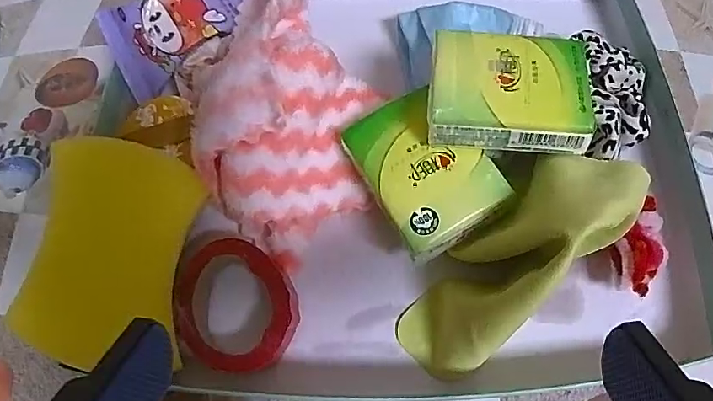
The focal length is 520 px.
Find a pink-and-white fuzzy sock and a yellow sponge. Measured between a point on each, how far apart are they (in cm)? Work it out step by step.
Pink-and-white fuzzy sock: at (273, 134), depth: about 20.5 cm
Yellow sponge: at (104, 252), depth: about 18.3 cm
Gap across the image: about 8.2 cm
Depth gap = 20.5 - 18.3 = 2.2 cm
Total distance = sqrt(gap across the image^2 + depth gap^2) = sqrt(8.2^2 + 2.2^2) = 8.5 cm
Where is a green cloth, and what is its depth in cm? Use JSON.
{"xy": [503, 307], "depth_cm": 17.6}
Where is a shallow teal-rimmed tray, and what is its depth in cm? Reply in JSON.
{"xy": [662, 101], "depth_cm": 24.2}
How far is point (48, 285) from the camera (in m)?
0.17
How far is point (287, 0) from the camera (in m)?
0.23
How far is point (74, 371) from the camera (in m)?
0.21
